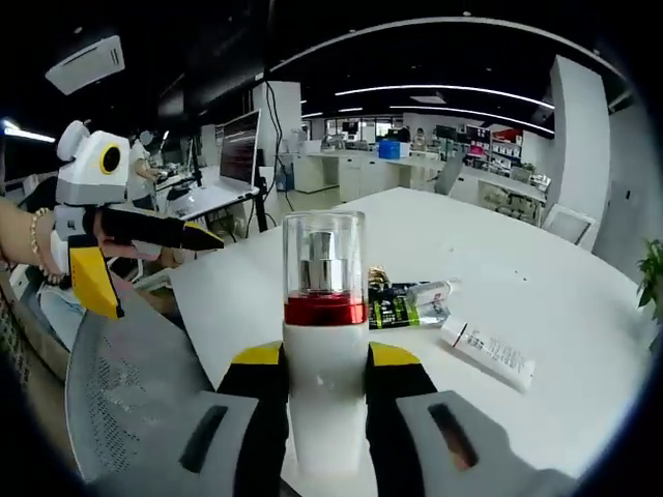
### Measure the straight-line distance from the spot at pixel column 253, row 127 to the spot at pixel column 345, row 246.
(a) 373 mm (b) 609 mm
(b)

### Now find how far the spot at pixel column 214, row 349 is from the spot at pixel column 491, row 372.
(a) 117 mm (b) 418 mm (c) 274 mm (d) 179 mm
(b)

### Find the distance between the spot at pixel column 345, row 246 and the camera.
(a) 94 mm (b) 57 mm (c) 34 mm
(a)

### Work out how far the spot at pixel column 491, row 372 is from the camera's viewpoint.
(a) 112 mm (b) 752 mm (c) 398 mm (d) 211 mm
(d)

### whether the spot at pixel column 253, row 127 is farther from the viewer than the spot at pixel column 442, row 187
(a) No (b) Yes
(a)

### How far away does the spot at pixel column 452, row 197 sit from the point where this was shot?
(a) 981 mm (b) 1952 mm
(b)

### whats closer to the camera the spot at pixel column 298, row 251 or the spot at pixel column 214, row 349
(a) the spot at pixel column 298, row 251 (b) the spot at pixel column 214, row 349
(a)

